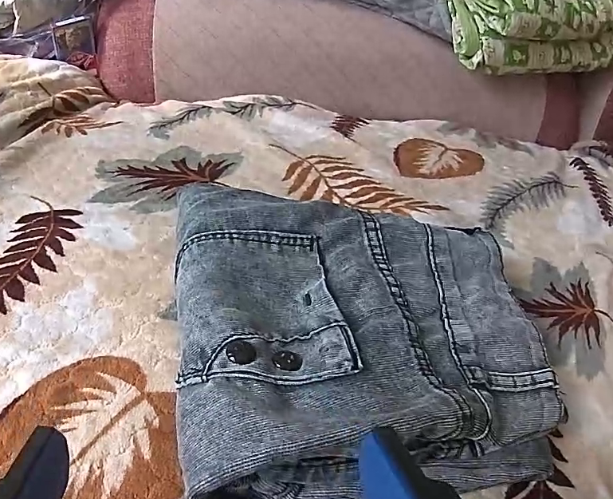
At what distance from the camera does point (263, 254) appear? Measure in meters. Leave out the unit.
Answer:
0.30
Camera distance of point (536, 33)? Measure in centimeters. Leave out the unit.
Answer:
58
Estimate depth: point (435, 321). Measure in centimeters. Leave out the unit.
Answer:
28
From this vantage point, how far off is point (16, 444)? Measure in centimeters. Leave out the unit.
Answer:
21
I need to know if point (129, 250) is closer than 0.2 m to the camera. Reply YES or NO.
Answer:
NO
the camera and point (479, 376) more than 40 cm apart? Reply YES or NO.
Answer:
NO
